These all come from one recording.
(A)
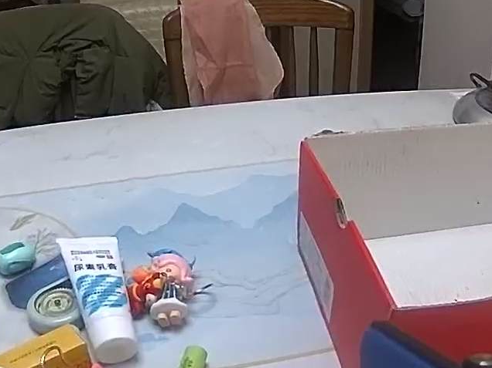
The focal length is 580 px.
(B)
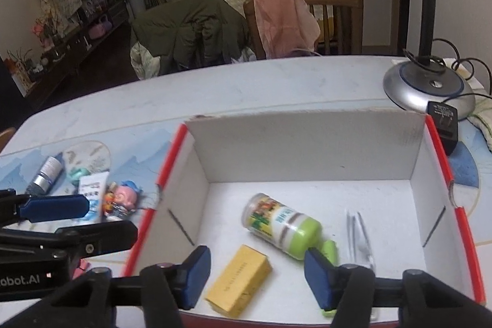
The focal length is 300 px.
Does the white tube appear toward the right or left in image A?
left
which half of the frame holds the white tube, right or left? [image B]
left
